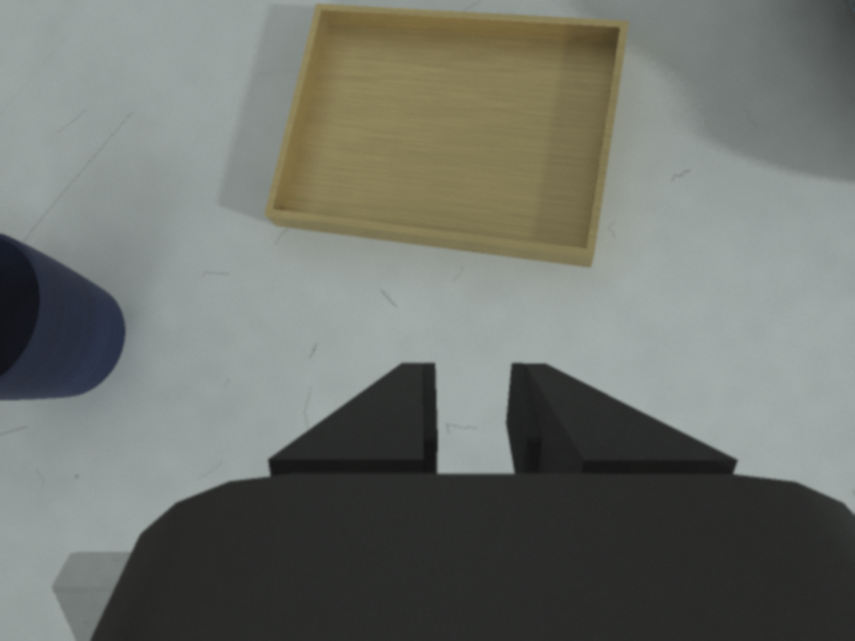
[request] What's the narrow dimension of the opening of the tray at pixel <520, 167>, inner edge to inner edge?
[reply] roughly 7.8 cm
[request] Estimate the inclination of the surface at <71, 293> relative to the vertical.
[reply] roughly 5°
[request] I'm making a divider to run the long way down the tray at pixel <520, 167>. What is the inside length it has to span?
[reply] roughly 10.7 cm
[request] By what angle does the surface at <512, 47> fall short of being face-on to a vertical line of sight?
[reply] roughly 0°
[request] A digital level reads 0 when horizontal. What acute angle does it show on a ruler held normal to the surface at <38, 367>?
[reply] roughly 4°
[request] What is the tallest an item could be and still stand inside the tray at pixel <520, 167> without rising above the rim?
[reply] roughly 0.8 cm
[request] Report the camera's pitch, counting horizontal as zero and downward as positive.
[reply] roughly 75°
